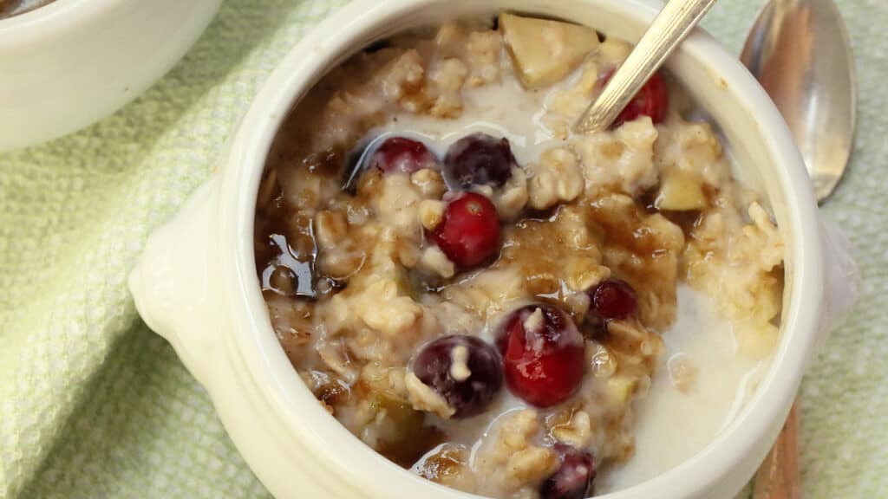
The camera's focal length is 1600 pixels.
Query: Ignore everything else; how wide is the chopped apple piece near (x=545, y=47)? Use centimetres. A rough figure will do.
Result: 2 cm
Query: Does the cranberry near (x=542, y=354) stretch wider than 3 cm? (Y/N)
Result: N
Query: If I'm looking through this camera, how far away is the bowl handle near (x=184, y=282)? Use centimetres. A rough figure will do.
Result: 30 cm
